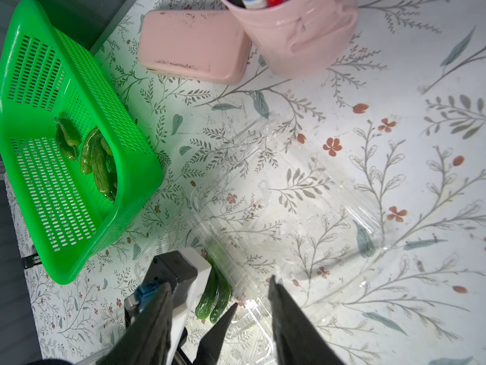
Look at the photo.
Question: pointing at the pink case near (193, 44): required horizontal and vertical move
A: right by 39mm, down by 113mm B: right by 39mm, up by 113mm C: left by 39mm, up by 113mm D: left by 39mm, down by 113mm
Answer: C: left by 39mm, up by 113mm

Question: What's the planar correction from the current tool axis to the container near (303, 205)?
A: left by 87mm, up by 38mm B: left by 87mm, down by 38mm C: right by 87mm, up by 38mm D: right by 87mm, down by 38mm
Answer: D: right by 87mm, down by 38mm

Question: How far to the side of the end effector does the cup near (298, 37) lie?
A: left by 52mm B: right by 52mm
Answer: B: right by 52mm

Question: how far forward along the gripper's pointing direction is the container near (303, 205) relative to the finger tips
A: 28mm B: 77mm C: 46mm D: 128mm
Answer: D: 128mm

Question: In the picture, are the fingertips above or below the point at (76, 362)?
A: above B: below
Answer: A: above

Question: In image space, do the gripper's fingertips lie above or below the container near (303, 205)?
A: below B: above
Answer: A: below

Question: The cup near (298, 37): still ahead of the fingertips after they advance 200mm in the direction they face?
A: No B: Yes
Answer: A: No

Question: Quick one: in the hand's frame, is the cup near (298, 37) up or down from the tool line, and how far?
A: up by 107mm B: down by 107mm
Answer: A: up by 107mm

